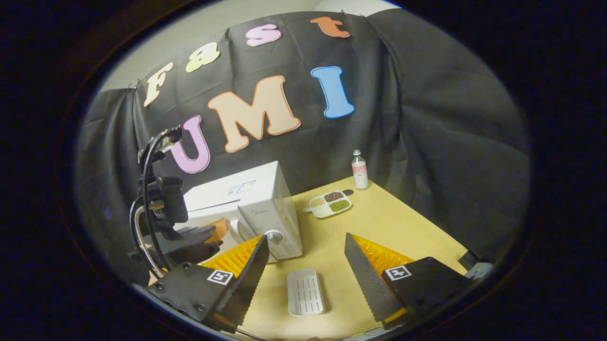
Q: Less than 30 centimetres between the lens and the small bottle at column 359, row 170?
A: Nope
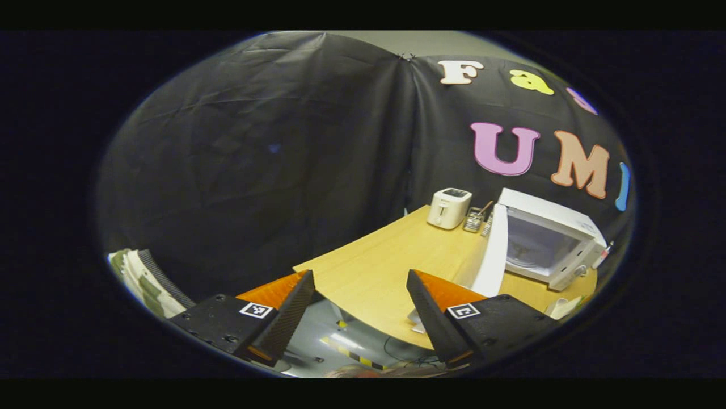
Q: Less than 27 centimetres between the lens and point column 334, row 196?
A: Nope
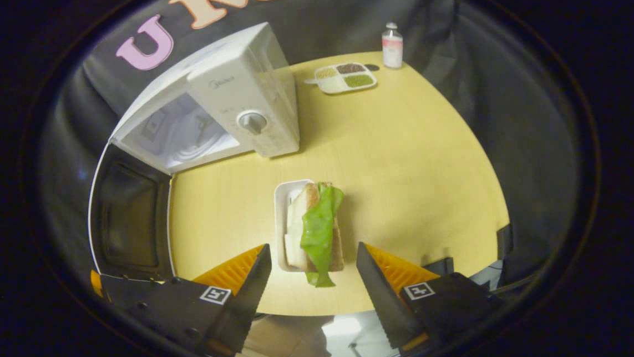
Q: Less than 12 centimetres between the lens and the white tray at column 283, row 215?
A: Nope
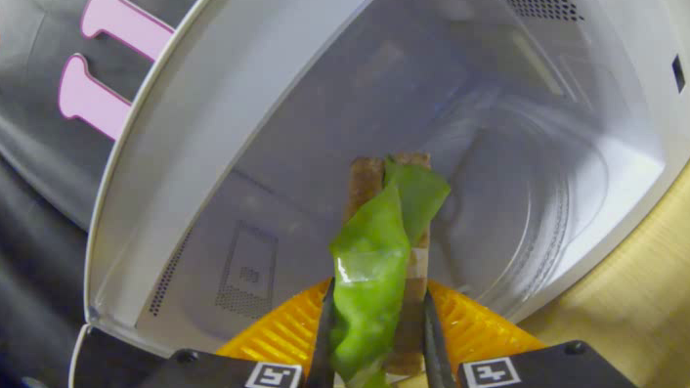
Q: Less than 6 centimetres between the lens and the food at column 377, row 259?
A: Nope
